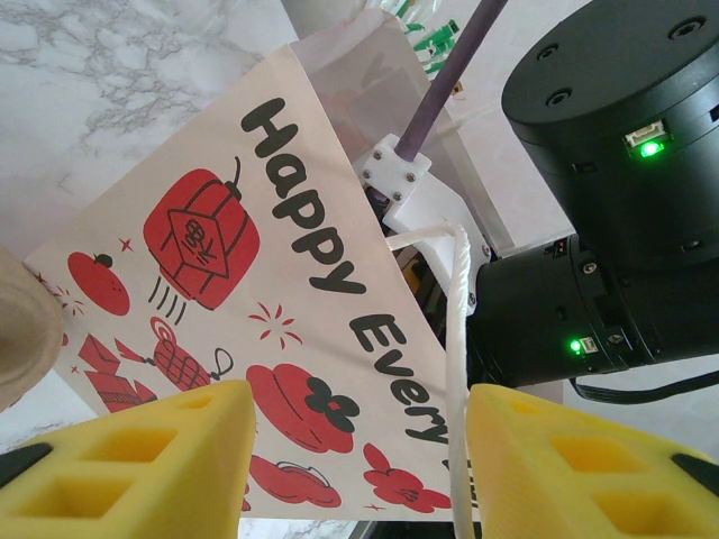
### Say which is more distant from the camera: pixel x=316, y=163 or pixel x=482, y=300.
a) pixel x=316, y=163
b) pixel x=482, y=300
b)

### Where along the depth axis is pixel x=681, y=240, counting from the camera?
a) 0.20 meters
b) 0.12 meters
b)

### So how far is pixel x=188, y=371 from pixel x=447, y=183?
a) 0.74 meters
b) 0.17 meters
c) 0.35 meters
b)

### Please compare pixel x=188, y=371 and pixel x=342, y=345 and say which is nearer to the camera.
a) pixel x=188, y=371
b) pixel x=342, y=345
b)

### Find the distance between pixel x=531, y=438 and the camera.
a) 0.10 meters
b) 0.15 meters
c) 0.22 meters
d) 0.07 meters
d)

### Report the point-to-point distance between pixel x=316, y=163 and pixel x=482, y=300.
a) 0.05 meters
b) 0.09 meters
c) 0.25 meters
d) 0.15 meters
b)

### Find the distance between pixel x=447, y=183 and the camera.
a) 0.24 meters
b) 0.53 meters
a)

